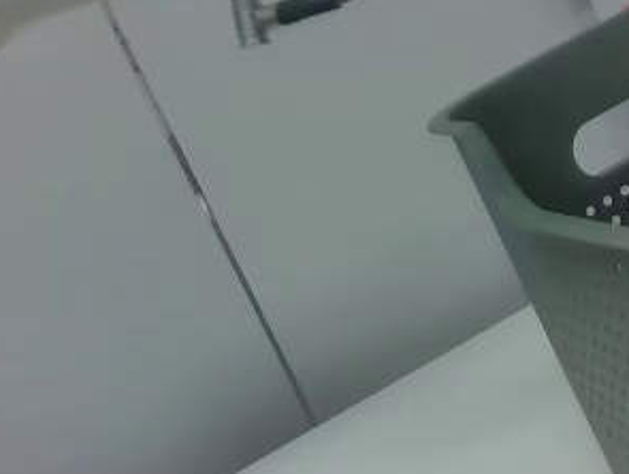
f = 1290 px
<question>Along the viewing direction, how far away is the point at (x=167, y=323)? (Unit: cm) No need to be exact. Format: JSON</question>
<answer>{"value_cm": 88}</answer>
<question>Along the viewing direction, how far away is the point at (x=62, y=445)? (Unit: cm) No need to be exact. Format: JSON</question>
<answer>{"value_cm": 88}</answer>
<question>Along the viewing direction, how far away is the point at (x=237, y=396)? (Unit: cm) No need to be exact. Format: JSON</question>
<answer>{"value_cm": 90}</answer>
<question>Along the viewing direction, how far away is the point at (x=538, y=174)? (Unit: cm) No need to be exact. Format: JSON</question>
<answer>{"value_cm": 59}</answer>
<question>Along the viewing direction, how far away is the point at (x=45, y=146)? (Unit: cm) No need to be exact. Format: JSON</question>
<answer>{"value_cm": 84}</answer>
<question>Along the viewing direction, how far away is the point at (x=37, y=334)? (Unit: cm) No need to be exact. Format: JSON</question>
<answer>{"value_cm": 86}</answer>
